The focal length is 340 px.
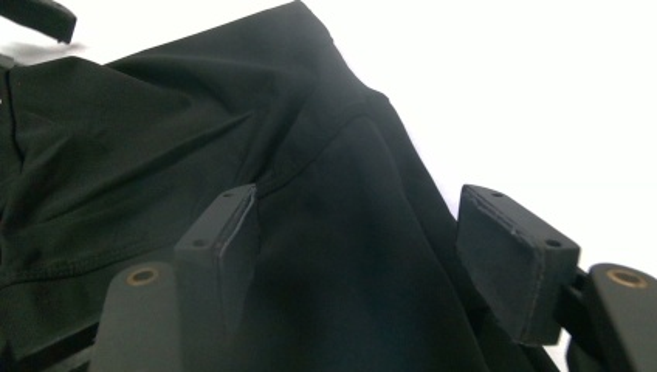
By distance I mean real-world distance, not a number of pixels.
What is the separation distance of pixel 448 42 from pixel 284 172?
14.7 centimetres

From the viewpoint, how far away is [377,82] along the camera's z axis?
0.211 m

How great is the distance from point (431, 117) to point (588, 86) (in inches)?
3.72

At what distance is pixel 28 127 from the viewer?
205 millimetres

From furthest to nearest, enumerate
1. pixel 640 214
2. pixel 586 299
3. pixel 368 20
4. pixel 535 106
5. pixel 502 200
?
pixel 368 20
pixel 535 106
pixel 640 214
pixel 502 200
pixel 586 299

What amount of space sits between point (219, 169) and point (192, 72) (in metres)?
0.074

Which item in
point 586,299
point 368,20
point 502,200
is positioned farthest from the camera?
point 368,20

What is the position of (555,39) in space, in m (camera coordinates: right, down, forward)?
(0.148, -0.095, 0.217)

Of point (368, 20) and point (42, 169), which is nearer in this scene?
point (42, 169)

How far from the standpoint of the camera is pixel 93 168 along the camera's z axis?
0.184 metres

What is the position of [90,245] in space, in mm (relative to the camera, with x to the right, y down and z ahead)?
(-114, 29, 160)

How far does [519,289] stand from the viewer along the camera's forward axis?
0.235 feet

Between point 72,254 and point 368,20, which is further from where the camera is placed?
point 368,20

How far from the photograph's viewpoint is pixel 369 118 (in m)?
0.178

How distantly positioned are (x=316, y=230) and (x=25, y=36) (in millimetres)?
288

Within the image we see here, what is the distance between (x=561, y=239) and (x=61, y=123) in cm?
25.3

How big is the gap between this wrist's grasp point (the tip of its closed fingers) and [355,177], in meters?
0.053

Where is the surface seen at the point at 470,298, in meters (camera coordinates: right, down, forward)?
(0.052, 0.041, 0.122)

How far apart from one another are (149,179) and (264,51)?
104mm

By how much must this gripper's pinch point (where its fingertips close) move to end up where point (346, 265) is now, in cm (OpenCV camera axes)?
(-0.1, 2.6, 2.6)

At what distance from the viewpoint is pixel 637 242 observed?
0.146m

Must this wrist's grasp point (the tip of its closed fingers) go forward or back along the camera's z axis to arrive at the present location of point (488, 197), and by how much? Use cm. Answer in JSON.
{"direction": "back", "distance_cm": 2.4}

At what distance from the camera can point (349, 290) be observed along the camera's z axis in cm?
13.0

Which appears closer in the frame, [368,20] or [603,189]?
[603,189]

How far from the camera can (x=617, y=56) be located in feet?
0.673

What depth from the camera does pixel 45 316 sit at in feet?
0.437

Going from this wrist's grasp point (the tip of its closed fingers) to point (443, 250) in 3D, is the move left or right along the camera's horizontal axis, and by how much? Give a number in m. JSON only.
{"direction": "right", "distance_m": 0.038}
